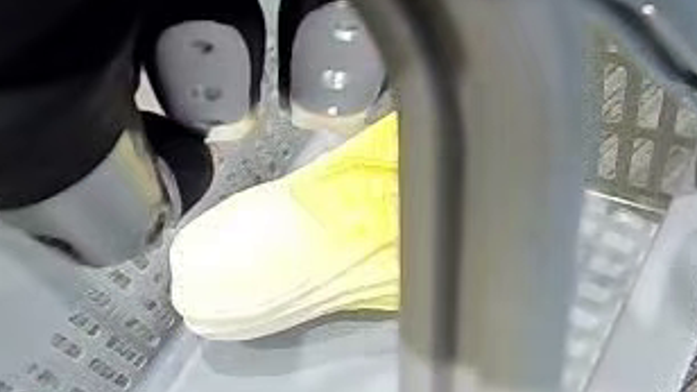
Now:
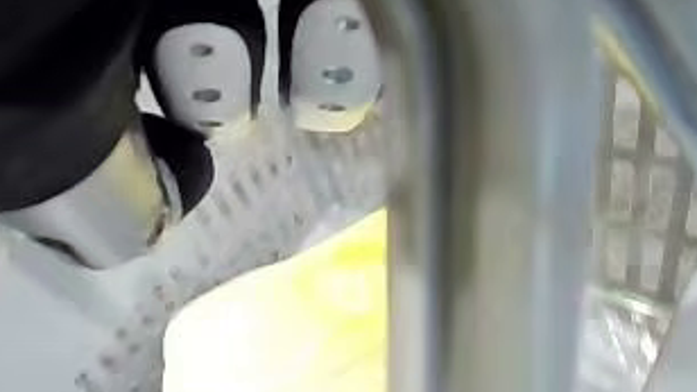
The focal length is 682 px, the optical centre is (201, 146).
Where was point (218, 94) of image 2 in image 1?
on the gripper
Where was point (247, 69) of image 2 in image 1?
on the gripper
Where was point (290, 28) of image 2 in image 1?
on the gripper
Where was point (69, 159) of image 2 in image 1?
on the gripper
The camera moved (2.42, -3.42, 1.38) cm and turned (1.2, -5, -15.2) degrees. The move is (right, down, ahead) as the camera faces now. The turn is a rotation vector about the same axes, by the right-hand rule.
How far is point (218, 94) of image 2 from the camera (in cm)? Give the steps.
Same point in image 1: it moves with the camera, so can't triangulate
Estimated depth ~ 10.5 cm
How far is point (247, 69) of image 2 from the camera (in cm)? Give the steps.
Same point in image 1: it moves with the camera, so can't triangulate
Estimated depth ~ 10.2 cm
